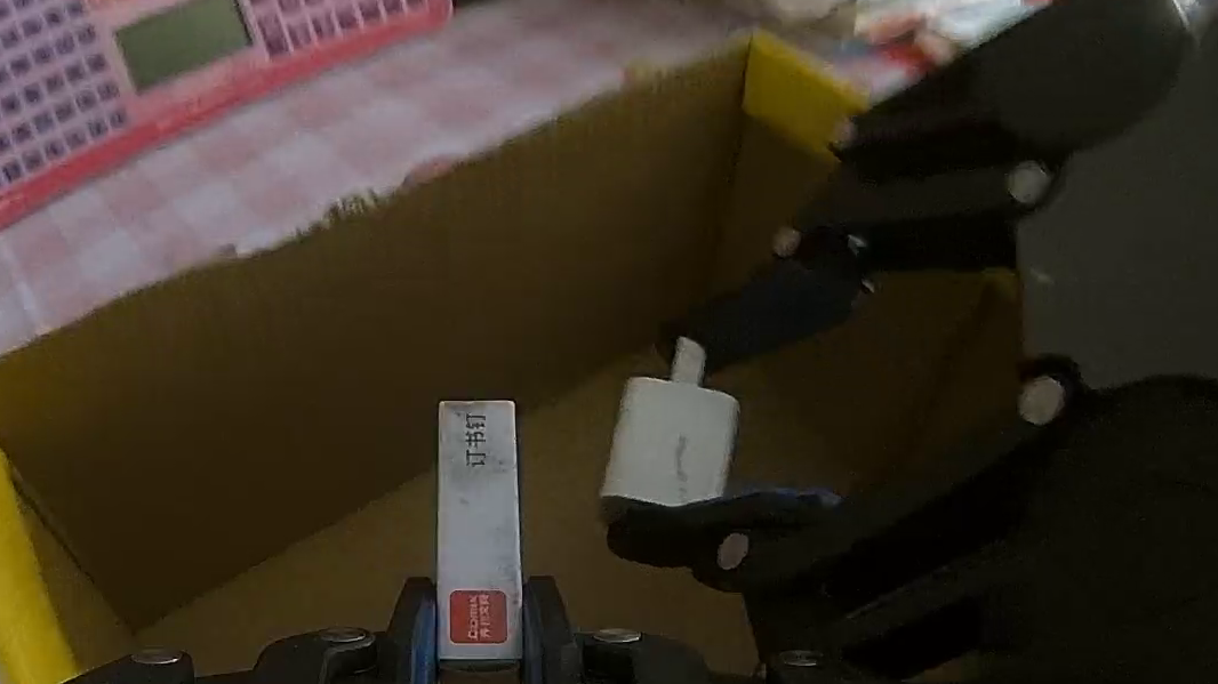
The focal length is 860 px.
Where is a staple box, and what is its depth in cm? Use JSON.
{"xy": [481, 518], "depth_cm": 14.9}
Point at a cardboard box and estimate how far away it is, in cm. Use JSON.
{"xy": [304, 336], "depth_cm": 20.4}
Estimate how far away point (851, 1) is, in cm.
42.3
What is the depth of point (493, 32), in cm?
47.1
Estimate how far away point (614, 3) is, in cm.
49.6
